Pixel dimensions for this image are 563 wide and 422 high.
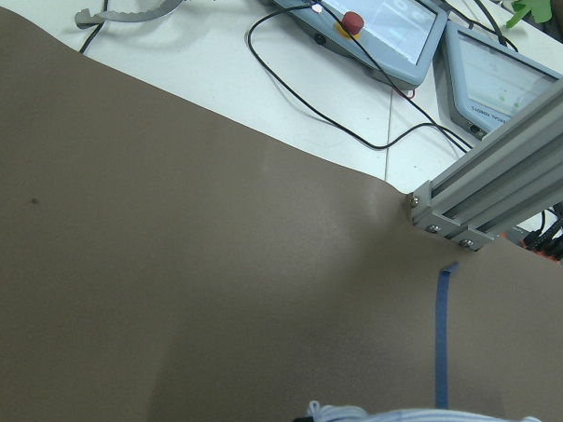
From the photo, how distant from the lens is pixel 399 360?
28.4cm

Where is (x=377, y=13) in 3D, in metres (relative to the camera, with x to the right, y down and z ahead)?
(0.140, -0.287, 0.628)

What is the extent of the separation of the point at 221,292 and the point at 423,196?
0.577ft

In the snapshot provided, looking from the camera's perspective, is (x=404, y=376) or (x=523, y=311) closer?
(x=404, y=376)

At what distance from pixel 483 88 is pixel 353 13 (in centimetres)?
24.1

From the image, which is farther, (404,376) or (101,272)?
(404,376)

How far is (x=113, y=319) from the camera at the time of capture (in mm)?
230

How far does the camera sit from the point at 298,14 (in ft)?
1.84

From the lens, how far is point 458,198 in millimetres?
311

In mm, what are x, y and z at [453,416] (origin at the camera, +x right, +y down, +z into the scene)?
(87, 104, 218)

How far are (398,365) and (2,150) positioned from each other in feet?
0.90

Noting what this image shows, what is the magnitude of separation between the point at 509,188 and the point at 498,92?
0.45m

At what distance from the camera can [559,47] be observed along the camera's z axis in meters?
0.91

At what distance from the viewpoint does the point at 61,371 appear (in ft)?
0.69

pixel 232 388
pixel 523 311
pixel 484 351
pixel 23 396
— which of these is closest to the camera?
pixel 23 396

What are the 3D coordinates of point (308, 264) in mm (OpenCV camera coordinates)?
(19, 36, 293)

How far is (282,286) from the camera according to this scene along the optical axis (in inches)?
10.92

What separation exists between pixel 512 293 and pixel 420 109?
0.30 metres

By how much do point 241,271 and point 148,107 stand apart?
0.438 ft

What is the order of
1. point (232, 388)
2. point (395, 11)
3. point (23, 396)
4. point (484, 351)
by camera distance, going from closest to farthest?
1. point (23, 396)
2. point (232, 388)
3. point (484, 351)
4. point (395, 11)

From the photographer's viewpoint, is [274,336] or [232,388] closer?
[232,388]

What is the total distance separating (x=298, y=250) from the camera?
0.969 feet

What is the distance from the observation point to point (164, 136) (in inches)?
11.72
